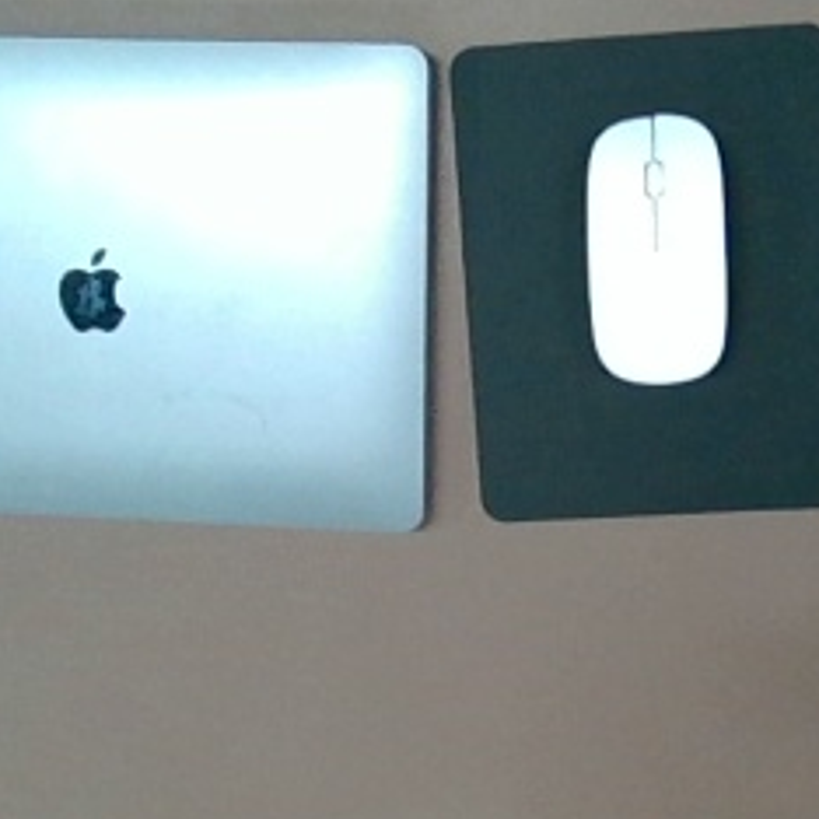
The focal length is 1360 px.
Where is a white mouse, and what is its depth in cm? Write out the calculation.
Location: (656, 162)
Edge pixels: (658, 117), (658, 383)
Size in pixels = 383 - 117 = 266 px
Actual size ≈ 11.3 cm
Distance from the camera = focal length × actual size / size in pixels = 1360 × 11.3 / 266 = 57.8 cm
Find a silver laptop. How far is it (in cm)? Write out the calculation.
Location: (89, 274)
Edge pixels: (83, 513), (93, 40)
Size in pixels = √((93 - 83)² + (513 - 40)²) = 473 px
Actual size ≈ 21.1 cm
Distance from the camera = focal length × actual size / size in pixels = 1360 × 21.1 / 473 = 60.7 cm
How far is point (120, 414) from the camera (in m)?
0.615
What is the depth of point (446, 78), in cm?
58.8
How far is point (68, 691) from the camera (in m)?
0.645
